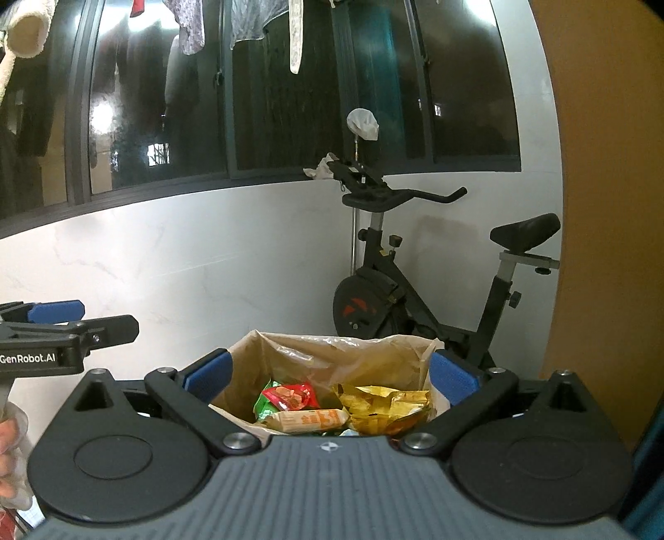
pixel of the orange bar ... (309, 420)
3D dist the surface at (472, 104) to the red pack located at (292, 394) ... 131.3 cm
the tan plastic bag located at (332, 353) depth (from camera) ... 44.2 cm
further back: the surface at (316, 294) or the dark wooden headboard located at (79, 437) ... dark wooden headboard not visible
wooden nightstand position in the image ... no wooden nightstand in this image
